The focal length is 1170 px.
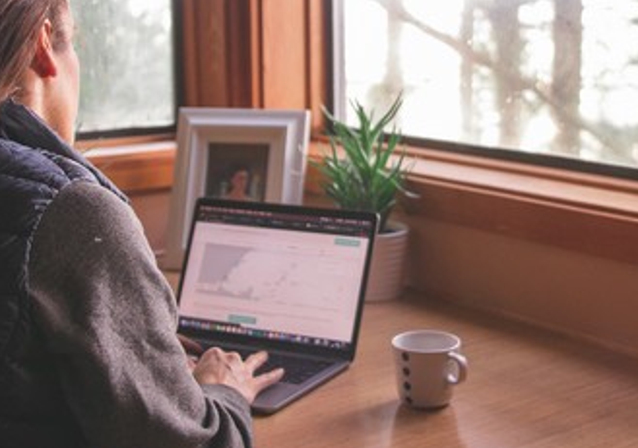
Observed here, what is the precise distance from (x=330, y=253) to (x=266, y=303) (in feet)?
0.41

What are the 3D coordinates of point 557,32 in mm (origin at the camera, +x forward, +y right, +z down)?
(2107, 438, -352)

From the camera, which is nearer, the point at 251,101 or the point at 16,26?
the point at 16,26

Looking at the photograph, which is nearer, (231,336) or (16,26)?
(16,26)

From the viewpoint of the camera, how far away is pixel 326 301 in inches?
68.3

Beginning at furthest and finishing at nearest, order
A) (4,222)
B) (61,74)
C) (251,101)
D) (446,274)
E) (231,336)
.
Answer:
(251,101)
(446,274)
(231,336)
(61,74)
(4,222)

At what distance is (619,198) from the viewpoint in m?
1.84

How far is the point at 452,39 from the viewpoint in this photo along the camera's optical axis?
2334mm

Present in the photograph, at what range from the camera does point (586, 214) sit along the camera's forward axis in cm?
178

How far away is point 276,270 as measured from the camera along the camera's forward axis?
1.78 metres

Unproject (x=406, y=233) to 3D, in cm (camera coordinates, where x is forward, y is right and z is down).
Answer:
(210, 16, 2)

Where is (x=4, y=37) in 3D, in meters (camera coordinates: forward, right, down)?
(1.21, -0.32, -0.19)

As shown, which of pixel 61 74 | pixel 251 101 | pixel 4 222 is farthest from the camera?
pixel 251 101

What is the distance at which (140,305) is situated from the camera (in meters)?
1.20

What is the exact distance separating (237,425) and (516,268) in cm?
74

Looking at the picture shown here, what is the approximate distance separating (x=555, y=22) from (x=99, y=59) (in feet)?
3.24

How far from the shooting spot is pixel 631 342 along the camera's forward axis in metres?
1.76

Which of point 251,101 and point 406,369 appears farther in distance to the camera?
point 251,101

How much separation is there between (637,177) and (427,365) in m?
0.65

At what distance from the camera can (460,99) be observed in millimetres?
2326

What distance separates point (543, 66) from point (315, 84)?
62 centimetres

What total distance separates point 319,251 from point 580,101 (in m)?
0.63

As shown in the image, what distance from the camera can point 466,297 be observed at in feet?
6.76
